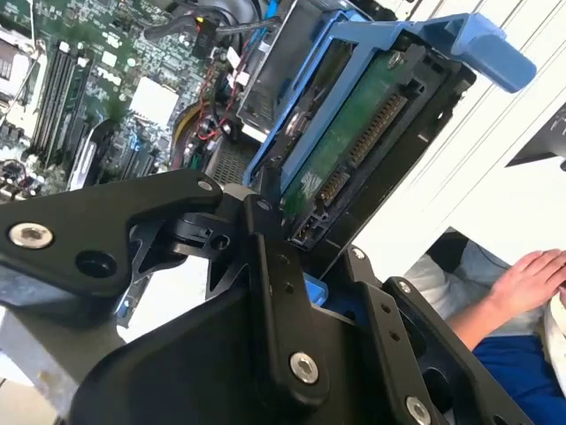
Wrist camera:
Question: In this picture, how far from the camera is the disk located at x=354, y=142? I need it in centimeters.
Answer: 11.4cm

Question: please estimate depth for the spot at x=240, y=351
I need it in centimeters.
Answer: 7.2cm

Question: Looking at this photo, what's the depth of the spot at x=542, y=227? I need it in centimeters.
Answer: 69.5cm

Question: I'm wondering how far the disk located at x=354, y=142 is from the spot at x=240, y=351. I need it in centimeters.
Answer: 7.3cm

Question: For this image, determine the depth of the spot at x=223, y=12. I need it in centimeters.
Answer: 38.5cm

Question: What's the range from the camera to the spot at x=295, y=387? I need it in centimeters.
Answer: 6.2cm

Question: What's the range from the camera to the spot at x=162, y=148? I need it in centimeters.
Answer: 44.8cm

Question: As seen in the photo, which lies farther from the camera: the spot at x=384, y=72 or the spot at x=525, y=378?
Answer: The spot at x=525, y=378

